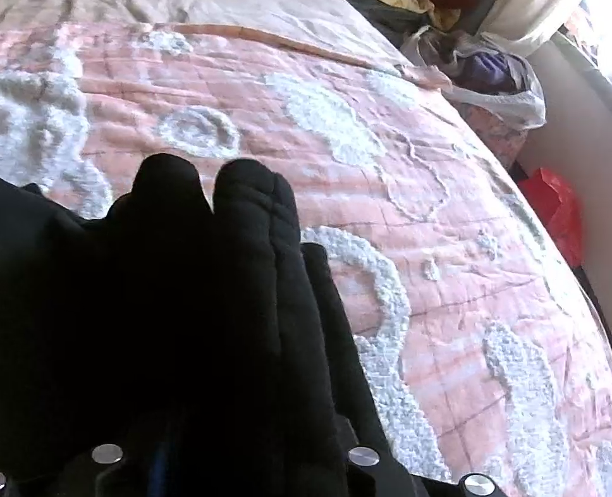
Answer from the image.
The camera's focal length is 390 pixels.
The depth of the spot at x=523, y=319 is 0.285 meters.
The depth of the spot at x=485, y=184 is 0.395 meters.
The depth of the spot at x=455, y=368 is 0.226 meters.
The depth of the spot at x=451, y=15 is 1.347 meters.
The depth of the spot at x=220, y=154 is 0.260 meters.
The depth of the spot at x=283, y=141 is 0.296 meters.
